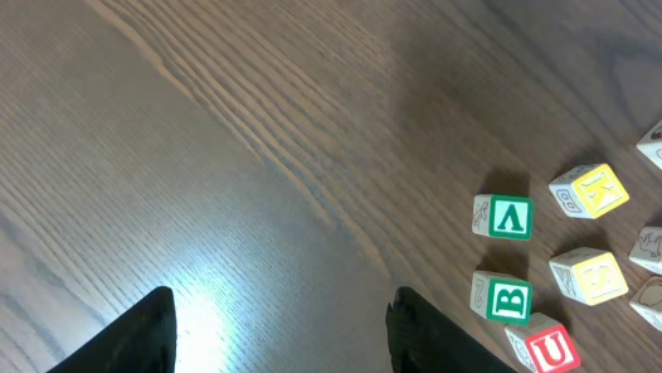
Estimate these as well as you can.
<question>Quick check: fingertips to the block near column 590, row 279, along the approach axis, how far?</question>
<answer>152 millimeters</answer>
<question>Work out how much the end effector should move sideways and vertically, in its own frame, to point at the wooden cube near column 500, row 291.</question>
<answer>right by 159 millimeters, then down by 135 millimeters</answer>
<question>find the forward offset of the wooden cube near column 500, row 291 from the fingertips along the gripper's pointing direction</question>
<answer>151 millimeters</answer>
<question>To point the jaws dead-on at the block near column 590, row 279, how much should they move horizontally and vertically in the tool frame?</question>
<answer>right by 221 millimeters, then down by 124 millimeters</answer>
